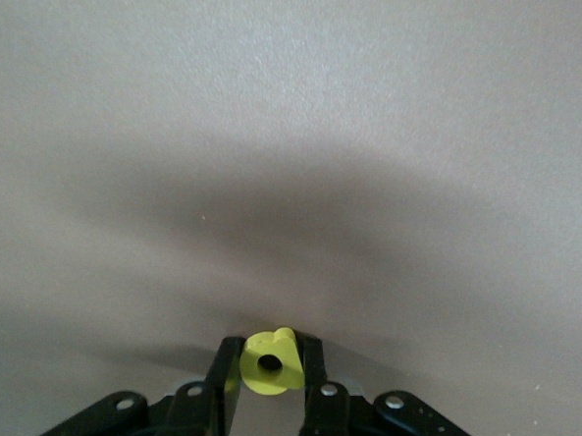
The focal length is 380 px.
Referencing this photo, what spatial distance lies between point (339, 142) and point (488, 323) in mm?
96

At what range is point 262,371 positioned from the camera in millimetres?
151

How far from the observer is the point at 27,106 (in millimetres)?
137

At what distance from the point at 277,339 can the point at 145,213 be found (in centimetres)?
7.0

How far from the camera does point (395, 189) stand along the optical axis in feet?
0.47

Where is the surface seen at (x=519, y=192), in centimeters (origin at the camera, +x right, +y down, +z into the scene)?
(8.7, -0.9, 14.2)

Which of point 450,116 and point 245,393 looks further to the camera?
point 245,393

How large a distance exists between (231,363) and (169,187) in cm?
7.0

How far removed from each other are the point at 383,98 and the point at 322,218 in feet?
0.16

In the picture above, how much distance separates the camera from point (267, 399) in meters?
0.16

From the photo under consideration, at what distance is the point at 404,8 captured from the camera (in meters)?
0.13

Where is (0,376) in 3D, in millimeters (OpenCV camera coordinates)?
(-123, 67, 161)

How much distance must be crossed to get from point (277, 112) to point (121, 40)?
0.195ft

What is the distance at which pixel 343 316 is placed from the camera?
0.504 ft

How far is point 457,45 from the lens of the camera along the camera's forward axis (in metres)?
0.13

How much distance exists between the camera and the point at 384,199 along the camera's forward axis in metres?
0.14

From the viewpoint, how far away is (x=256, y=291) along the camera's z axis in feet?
0.50

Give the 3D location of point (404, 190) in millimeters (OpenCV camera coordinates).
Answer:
(43, -10, 142)

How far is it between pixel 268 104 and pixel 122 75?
53 millimetres
